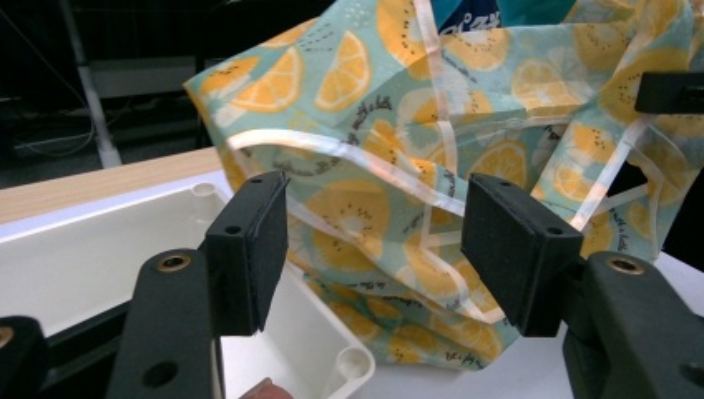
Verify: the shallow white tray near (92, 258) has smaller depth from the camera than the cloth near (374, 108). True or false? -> false
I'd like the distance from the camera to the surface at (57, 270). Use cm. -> Somewhere near 22.8 centimetres.
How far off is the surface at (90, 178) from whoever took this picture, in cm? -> 41.6 centimetres or so.
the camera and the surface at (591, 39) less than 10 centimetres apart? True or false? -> false
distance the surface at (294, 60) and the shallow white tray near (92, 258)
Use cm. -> Around 19.3 centimetres.
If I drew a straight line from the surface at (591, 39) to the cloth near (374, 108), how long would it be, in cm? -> Looks like 16.2 centimetres.
